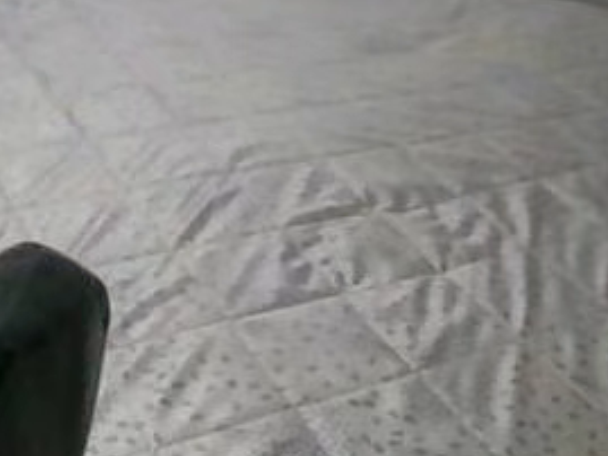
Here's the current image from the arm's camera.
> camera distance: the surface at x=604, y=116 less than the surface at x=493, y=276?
No.
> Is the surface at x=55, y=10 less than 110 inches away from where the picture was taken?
Yes.
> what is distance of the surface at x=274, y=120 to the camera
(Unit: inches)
36.4
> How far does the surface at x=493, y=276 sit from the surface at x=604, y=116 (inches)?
14.0
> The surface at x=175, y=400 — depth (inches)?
23.4
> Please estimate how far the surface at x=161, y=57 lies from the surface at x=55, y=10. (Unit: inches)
6.8
